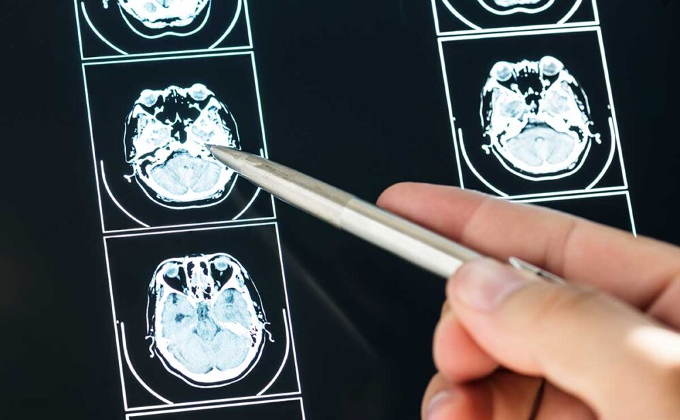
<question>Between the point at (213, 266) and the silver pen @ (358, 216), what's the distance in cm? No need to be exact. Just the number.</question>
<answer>6</answer>
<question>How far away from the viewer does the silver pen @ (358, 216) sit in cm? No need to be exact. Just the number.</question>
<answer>36</answer>
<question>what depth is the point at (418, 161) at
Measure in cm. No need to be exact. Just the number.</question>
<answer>41</answer>
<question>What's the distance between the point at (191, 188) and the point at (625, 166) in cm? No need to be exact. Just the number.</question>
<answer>14</answer>
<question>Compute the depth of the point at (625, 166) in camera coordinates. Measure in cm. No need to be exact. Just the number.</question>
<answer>41</answer>
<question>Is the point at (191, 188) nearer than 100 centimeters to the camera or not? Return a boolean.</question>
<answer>true</answer>
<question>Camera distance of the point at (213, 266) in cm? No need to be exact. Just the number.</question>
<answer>39</answer>
